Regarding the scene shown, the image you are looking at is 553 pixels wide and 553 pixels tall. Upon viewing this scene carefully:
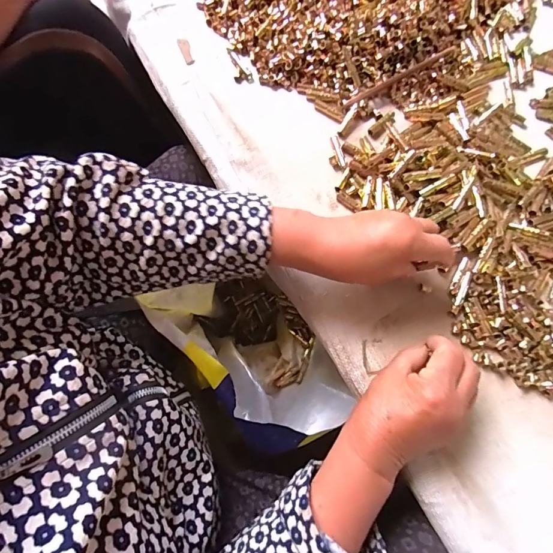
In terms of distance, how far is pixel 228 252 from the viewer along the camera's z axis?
30.4 cm

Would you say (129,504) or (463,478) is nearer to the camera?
(129,504)

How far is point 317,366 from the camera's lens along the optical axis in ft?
1.928

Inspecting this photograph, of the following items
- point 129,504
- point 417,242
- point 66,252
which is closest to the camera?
point 129,504

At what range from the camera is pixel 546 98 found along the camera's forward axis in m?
0.478

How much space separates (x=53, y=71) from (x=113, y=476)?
1.489ft

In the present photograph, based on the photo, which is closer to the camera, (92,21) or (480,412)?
(480,412)

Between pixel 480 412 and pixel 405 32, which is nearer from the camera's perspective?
pixel 480 412

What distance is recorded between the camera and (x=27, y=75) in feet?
1.456

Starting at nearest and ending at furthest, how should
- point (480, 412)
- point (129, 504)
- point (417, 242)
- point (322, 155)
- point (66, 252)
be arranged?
1. point (129, 504)
2. point (66, 252)
3. point (417, 242)
4. point (480, 412)
5. point (322, 155)

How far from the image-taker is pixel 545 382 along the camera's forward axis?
356 mm

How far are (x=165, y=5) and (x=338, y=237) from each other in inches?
16.68

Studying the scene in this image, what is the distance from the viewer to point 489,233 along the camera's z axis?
15.48 inches

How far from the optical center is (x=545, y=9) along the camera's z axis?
0.533 m

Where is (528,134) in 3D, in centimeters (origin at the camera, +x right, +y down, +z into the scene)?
(30.9, -17.5, 46.3)

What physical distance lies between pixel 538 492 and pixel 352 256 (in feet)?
0.869

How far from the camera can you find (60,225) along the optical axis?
271 millimetres

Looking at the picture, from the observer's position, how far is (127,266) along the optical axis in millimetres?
309

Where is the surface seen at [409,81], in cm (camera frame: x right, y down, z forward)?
(16.5, -24.1, 46.7)

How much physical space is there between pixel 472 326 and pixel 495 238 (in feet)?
0.320

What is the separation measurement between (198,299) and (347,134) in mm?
274

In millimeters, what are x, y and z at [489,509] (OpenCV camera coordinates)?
(181, 198, 321)

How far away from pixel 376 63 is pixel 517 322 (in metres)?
0.335
